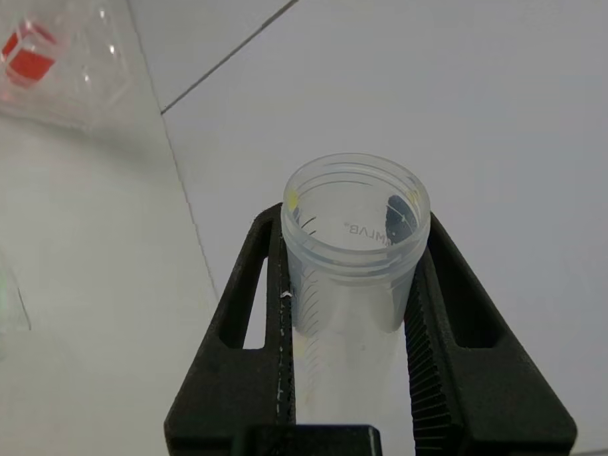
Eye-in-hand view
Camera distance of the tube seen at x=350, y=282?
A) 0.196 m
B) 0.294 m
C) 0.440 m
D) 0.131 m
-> D
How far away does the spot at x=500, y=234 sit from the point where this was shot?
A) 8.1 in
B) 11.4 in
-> B
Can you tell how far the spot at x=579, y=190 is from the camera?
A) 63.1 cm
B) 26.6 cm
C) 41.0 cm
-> B
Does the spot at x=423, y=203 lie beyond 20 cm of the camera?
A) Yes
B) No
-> B
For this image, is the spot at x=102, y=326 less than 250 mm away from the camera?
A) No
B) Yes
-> A
